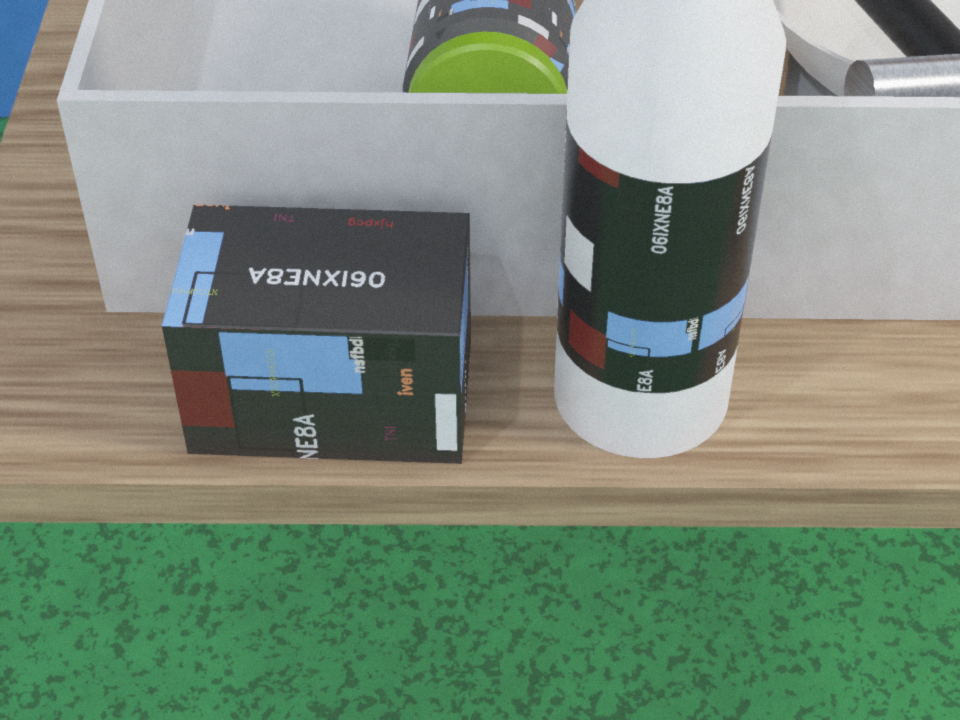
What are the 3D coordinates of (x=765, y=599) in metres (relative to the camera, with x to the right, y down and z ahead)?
(0.297, 0.249, 1.684)

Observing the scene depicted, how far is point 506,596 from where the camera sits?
168.7 cm

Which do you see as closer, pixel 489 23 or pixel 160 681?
pixel 489 23

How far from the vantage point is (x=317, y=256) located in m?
0.654

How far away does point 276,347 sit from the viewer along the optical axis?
633mm

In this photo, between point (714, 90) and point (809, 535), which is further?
point (809, 535)

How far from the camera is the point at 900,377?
0.713 meters

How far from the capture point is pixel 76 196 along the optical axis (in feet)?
2.621

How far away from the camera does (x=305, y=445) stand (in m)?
0.675

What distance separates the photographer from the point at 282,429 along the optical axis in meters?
0.668

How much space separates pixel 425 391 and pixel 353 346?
0.037 metres

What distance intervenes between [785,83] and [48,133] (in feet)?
1.240

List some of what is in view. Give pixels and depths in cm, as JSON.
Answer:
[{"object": "box", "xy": [322, 333], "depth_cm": 62.6}]

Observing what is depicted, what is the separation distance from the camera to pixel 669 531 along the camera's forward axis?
1.746 m

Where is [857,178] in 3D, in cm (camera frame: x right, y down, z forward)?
(15.8, -7.6, 67.9)

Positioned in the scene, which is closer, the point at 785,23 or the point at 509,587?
the point at 785,23

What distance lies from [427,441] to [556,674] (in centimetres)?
99.8

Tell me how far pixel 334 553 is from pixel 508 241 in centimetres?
106.4
